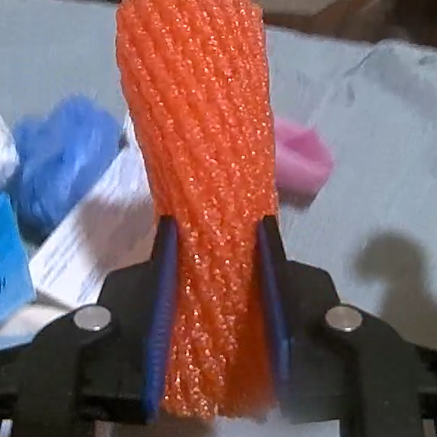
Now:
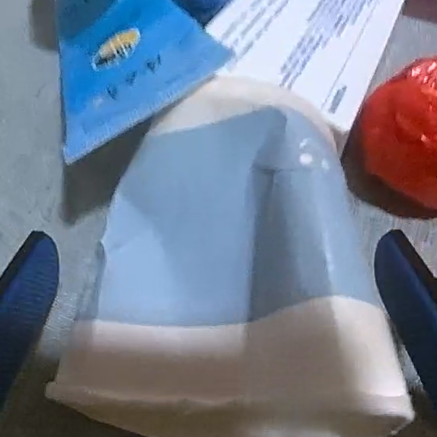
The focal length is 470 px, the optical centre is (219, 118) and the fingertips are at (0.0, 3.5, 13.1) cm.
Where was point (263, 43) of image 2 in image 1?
[73, 264]
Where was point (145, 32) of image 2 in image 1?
out of view
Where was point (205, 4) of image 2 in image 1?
[44, 222]
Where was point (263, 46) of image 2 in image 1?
[73, 267]
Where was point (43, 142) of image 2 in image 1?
out of view
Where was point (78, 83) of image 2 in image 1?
out of view
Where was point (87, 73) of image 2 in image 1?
out of view
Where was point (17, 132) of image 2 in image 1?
out of view
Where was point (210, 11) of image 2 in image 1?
[47, 229]
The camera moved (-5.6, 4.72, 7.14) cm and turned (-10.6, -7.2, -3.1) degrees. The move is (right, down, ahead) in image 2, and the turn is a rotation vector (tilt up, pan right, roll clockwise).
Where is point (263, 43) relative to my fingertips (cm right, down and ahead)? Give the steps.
Match in image 1: (73, 264)
Lens distortion: too large to triangulate
Estimated depth ~ 14.3 cm
Right of the camera = (x - centre x) * depth / focal length = (263 - 219) * 14.3 / 470 = 1.3 cm
Down from the camera = (y - centre y) * depth / focal length = (43 - 118) * 14.3 / 470 = -2.3 cm
Offset = (right, down, depth) - fingertips = (1.3, -2.3, 14.3) - (0.0, 3.5, 13.1) = (1.3, -5.8, 1.2) cm
Between the fingers? no
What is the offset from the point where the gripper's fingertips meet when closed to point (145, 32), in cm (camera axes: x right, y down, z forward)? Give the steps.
Match in image 1: out of view, so can't triangulate
Estimated depth ~ 14.0 cm
Right of the camera = (x - centre x) * depth / focal length = (145 - 219) * 14.0 / 470 = -2.2 cm
Down from the camera = (y - centre y) * depth / focal length = (32 - 118) * 14.0 / 470 = -2.6 cm
Offset = (right, down, depth) - fingertips = (-2.2, -2.6, 14.0) - (0.0, 3.5, 13.1) = (-2.2, -6.1, 0.9) cm
Between the fingers? no
